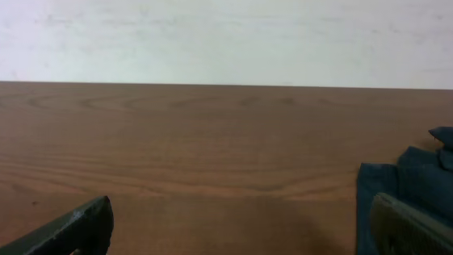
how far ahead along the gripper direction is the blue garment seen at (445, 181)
Still 168 millimeters.
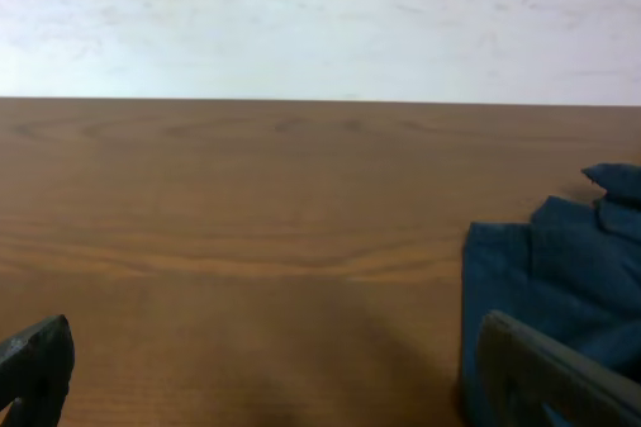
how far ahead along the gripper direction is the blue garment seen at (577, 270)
Still 169 millimeters.
